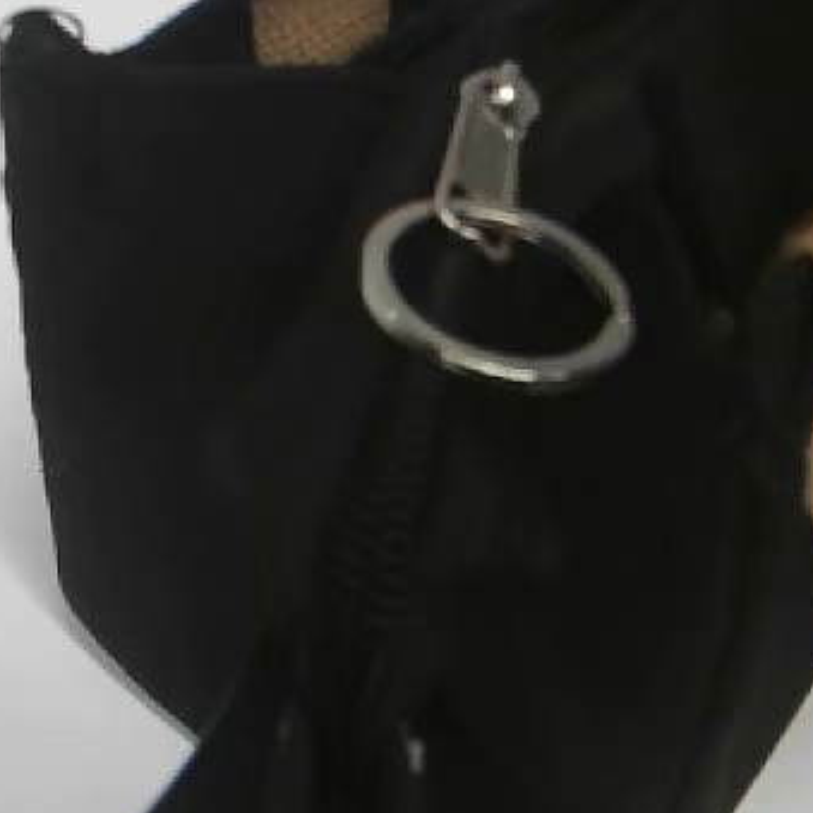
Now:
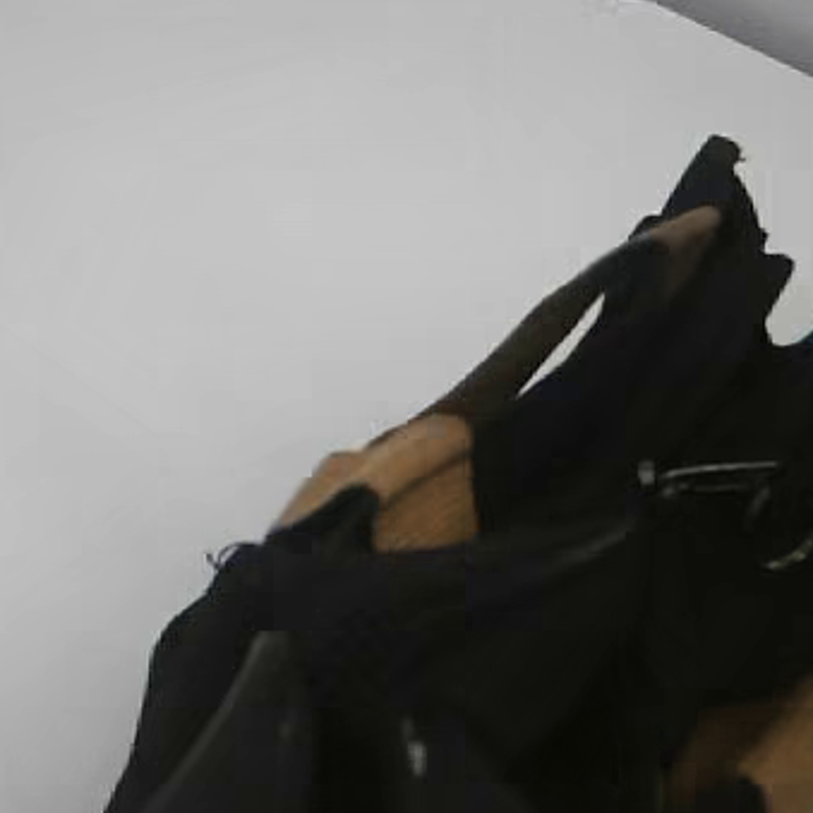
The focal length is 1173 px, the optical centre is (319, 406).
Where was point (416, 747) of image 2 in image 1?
on the gripper
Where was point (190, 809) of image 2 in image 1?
on the gripper
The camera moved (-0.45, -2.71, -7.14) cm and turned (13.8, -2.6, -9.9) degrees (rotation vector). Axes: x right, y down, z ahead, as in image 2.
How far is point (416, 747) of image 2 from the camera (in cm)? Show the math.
Same point in image 1: it moves with the camera, so can't triangulate
Depth by eye ≈ 9.2 cm
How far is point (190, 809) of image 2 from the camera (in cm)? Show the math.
Same point in image 1: it moves with the camera, so can't triangulate
Depth by eye ≈ 8.3 cm
